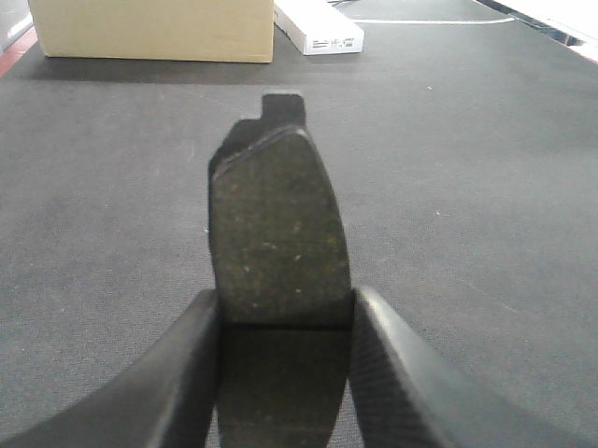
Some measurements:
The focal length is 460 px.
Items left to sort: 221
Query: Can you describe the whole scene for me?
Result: Two dark gripper fingers reach up from the bottom of the view and hold a dark, rounded, elongated object with a narrower tip. Behind it is a wide, dark grey surface that looks like a conveyor belt. At the far end are a tan box and a white box-like item with small markings on its end.
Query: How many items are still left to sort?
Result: There are 221 items left to sort.
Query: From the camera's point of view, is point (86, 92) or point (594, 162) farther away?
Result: point (86, 92)
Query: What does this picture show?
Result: A gripper is holding a dark, elongated object above a dark grey surface, with a tan box and a white box-like item in the background.
